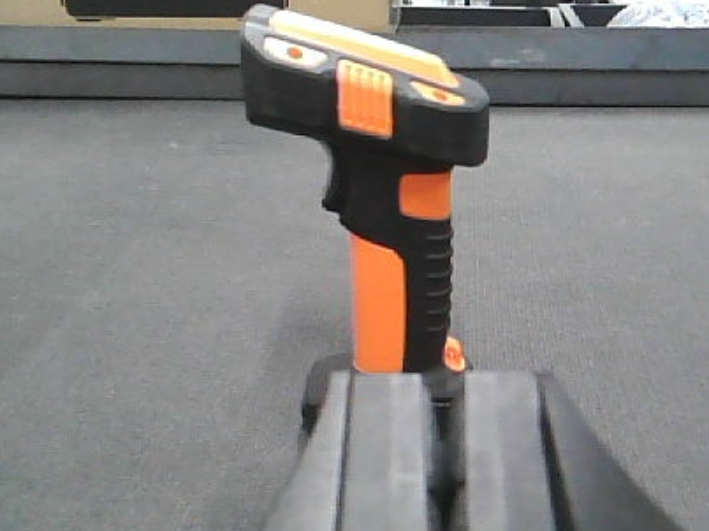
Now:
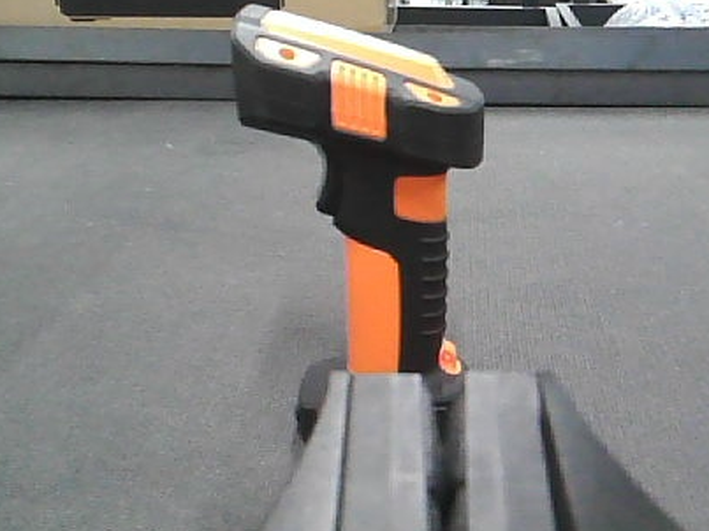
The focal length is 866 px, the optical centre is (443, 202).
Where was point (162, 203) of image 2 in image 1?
[168, 201]
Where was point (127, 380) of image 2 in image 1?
[134, 377]
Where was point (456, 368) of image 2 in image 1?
[460, 365]
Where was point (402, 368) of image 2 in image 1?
[405, 365]
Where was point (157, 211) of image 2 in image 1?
[162, 210]
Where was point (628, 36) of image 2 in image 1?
[631, 36]
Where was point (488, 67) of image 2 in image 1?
[491, 67]
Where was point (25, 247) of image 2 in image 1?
[32, 245]
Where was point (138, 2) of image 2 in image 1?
[142, 2]
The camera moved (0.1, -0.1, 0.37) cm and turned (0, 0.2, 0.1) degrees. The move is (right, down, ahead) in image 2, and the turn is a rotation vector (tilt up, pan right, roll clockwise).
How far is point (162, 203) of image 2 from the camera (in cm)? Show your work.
Match in image 1: (168, 201)
Lens distortion: small
Corrected for the turn = (168, 201) rotated by (0, -0.2, -0.1) degrees = (165, 201)
Shift in x = 165 − 162 = 3 px, too small to triangulate
Estimated depth ≈ 67.9 cm
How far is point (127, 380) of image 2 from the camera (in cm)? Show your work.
Match in image 1: (134, 377)
Lens distortion: small
Corrected for the turn = (134, 377) rotated by (0, -0.2, -0.1) degrees = (131, 378)
Shift in x = 131 − 127 = 4 px, too small to triangulate
Estimated depth ≈ 43.8 cm
